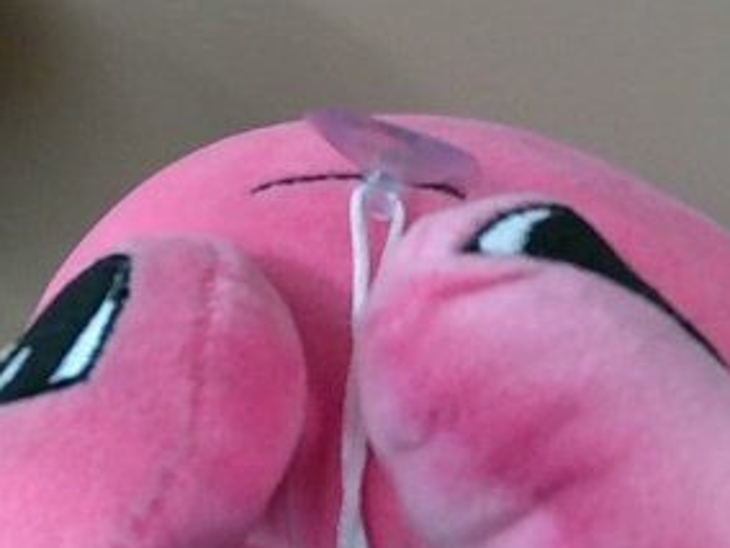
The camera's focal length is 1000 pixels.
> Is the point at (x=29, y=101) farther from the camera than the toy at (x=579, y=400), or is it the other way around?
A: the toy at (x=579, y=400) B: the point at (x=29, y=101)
B
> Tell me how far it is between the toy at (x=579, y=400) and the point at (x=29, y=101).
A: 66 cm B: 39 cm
B
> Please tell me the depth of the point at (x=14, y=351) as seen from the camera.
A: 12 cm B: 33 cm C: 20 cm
A
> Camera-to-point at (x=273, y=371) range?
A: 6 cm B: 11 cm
B
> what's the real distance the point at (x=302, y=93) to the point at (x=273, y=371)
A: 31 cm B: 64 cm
A
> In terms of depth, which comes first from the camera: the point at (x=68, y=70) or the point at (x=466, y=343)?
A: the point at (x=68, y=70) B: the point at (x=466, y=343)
B
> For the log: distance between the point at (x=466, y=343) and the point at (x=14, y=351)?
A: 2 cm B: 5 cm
B
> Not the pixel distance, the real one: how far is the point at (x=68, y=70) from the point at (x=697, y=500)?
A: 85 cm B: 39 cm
B
